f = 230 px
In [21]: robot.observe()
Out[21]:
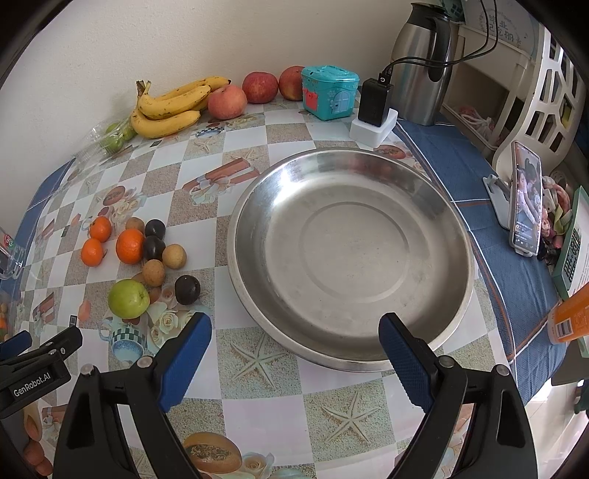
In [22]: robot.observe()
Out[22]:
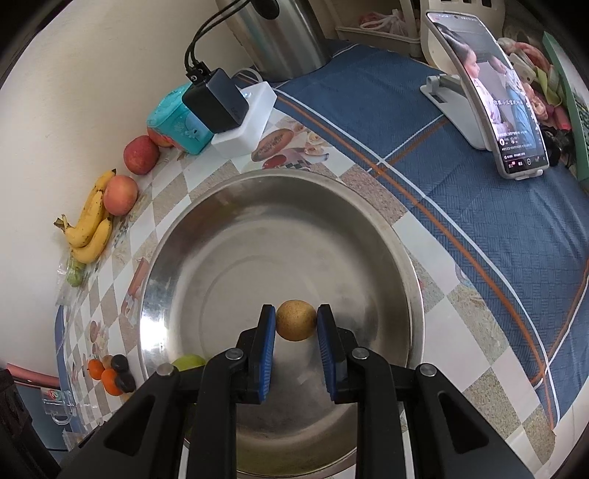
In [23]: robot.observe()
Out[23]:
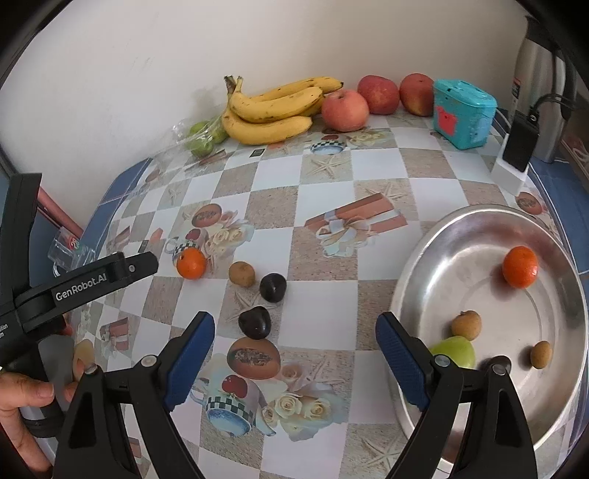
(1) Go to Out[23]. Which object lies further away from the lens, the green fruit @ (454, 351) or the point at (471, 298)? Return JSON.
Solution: {"value": "point at (471, 298)"}
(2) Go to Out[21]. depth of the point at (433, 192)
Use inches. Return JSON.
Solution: {"value_in": 8.5}
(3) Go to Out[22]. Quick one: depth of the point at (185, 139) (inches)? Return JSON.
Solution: {"value_in": 10.0}
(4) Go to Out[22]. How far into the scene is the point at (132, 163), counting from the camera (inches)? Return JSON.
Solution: {"value_in": 12.2}
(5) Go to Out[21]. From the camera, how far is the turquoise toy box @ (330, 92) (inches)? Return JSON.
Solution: {"value_in": 11.4}
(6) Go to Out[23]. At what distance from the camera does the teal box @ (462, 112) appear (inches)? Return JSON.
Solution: {"value_in": 7.3}
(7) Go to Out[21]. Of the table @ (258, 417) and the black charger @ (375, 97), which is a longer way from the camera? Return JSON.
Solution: {"value": "black charger"}
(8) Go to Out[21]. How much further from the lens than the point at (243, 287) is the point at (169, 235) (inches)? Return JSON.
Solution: {"value_in": 2.6}
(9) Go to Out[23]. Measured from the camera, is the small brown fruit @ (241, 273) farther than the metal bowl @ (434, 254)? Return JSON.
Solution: {"value": true}
